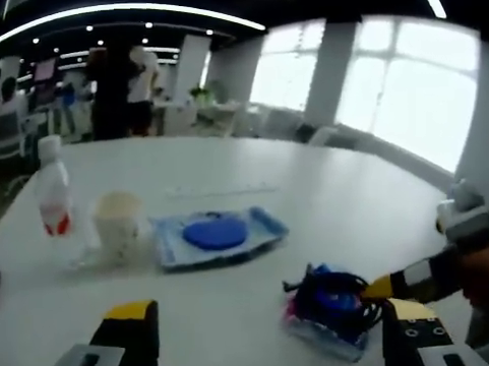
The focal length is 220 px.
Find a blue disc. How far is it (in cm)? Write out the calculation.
Pixel: (221, 233)
Opposite edges: (183, 236), (247, 231)
Size in the image = √((247 − 183)² + (236 − 231)²) = 64 px
Real size ≈ 10.4 cm
Distance = focal length × real size / size in the image = 220 × 10.4 / 64 = 35.8 cm
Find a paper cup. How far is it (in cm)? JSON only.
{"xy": [116, 211], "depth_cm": 21.9}
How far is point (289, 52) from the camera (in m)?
3.08
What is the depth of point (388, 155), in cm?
212.9
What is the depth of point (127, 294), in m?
0.20
